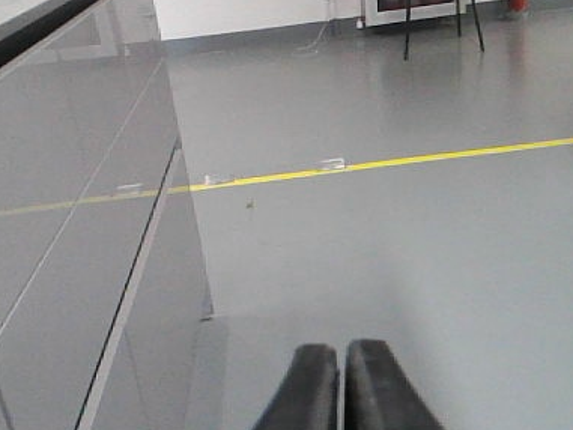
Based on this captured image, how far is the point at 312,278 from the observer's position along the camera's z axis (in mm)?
2024

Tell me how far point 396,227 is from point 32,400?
5.380ft

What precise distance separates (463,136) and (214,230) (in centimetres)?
114.1

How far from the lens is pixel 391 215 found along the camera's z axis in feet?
7.67

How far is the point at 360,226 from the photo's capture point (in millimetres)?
2295

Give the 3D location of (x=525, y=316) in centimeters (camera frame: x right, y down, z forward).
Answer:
(56.4, 24.0, 172.6)

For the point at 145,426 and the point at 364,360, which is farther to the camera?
the point at 145,426

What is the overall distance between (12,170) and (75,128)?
21.2 cm

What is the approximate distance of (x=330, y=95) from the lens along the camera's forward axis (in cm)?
374.6

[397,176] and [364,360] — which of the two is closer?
[364,360]

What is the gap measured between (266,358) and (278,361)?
34mm

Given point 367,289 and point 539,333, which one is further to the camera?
point 367,289

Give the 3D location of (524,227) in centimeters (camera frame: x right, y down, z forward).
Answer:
(69.5, 3.7, 213.9)

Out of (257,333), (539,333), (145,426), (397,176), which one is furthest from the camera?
(397,176)

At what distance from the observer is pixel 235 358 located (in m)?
1.73

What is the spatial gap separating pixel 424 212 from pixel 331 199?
344mm

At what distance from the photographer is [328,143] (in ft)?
10.06

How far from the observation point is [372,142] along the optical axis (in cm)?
301.8

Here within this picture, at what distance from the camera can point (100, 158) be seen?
102.5 cm

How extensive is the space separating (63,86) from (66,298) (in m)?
0.26

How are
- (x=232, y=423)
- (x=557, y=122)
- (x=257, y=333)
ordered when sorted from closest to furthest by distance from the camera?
(x=232, y=423) → (x=257, y=333) → (x=557, y=122)

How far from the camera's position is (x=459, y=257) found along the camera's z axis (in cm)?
202.6

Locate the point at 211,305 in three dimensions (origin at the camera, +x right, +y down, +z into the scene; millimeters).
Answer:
(-191, 232, 1912)
